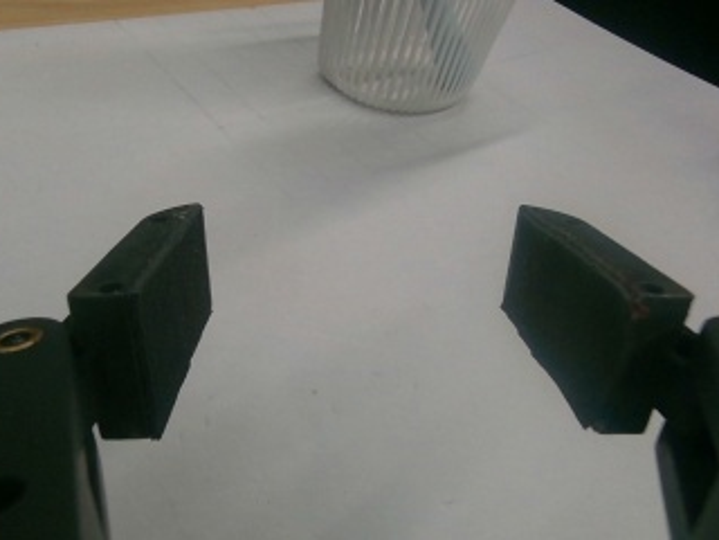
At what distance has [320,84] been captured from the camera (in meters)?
0.353

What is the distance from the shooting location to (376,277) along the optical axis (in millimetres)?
238

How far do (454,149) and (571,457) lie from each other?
20.9 centimetres

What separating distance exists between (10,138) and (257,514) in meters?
0.227

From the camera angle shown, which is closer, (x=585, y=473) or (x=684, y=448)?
(x=684, y=448)

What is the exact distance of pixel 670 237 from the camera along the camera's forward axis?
0.324 meters

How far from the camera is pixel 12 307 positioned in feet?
0.589

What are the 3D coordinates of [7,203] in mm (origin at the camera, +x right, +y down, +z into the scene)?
(-162, -31, 214)

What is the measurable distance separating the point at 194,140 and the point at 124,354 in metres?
0.230

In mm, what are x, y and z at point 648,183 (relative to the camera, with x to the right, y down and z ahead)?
(211, -63, 366)

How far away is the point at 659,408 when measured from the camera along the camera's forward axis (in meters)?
0.079

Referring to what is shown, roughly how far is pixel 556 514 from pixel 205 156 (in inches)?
9.32

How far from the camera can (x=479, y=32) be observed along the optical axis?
1.051 ft

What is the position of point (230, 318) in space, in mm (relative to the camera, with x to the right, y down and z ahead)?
(-54, 20, 202)

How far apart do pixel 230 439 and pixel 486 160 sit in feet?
0.822

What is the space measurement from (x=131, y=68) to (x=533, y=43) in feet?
1.310

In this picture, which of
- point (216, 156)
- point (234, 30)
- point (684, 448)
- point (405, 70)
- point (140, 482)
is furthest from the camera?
point (234, 30)

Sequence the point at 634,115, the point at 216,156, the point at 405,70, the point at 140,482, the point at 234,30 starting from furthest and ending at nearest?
1. the point at 634,115
2. the point at 234,30
3. the point at 405,70
4. the point at 216,156
5. the point at 140,482

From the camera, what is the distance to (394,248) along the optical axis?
255 mm

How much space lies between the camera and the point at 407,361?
0.686 feet

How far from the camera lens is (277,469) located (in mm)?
166

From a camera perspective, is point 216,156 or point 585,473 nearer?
point 585,473

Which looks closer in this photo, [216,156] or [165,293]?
[165,293]
